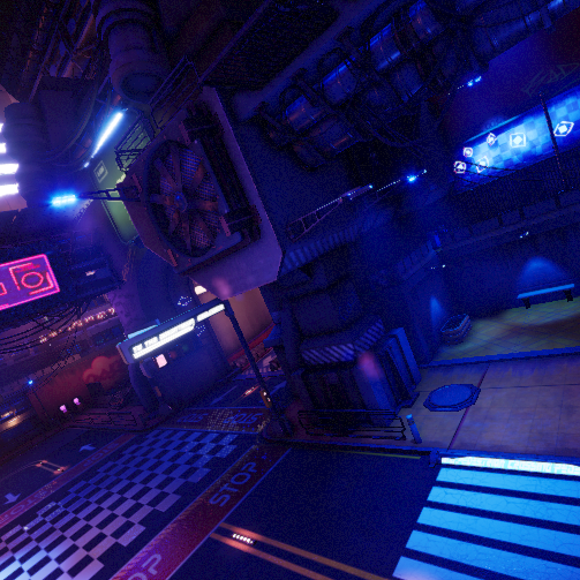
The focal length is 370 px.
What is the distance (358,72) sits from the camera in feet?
34.1

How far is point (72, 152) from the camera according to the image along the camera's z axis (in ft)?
95.3

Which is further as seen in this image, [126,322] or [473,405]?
[126,322]

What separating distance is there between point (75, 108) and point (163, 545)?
105ft

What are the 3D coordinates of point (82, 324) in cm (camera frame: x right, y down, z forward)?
(-2644, 458, 4645)

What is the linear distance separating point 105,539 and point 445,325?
1931cm

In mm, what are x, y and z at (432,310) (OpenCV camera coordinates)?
(7787, 1219, 20188)

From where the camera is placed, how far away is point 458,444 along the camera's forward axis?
11.7 meters

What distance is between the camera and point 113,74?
53.7 ft

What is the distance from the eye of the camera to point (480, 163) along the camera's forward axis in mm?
25494

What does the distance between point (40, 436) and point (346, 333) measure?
41437 mm

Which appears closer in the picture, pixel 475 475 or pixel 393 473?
pixel 475 475

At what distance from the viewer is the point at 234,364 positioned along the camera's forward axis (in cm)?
3314

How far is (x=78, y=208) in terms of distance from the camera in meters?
24.2

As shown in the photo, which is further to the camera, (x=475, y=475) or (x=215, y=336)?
(x=215, y=336)

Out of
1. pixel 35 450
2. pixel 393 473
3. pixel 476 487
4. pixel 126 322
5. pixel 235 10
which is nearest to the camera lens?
pixel 476 487

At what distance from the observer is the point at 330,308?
15.2m

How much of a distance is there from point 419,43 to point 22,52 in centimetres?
6238

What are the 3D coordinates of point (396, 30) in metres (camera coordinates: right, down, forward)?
(2.53, -6.14, 9.45)

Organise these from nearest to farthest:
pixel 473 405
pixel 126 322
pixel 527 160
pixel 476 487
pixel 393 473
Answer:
pixel 476 487, pixel 393 473, pixel 473 405, pixel 527 160, pixel 126 322

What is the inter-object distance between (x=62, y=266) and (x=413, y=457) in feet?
82.1

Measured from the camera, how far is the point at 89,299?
2835 cm

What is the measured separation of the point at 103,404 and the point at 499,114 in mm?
46957
